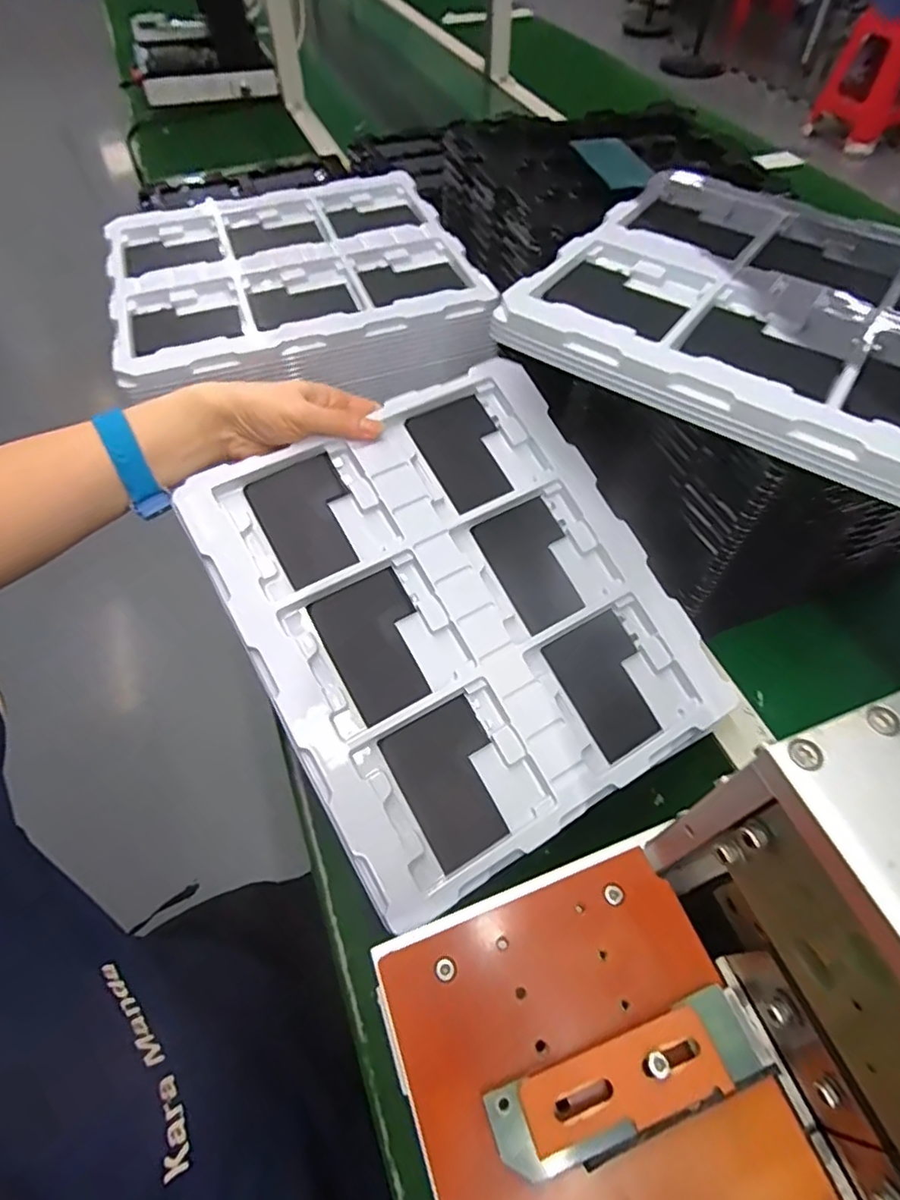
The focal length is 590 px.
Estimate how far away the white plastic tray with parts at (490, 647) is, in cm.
40.4
